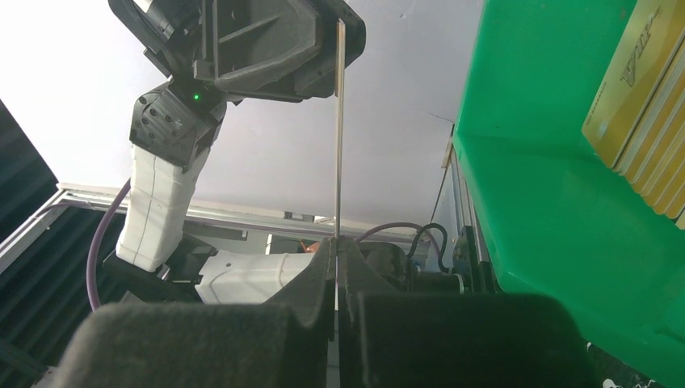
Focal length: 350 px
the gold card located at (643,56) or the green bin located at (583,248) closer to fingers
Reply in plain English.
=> Comparing the gold card located at (643,56) with the green bin located at (583,248), the fingertips are nearer to the green bin.
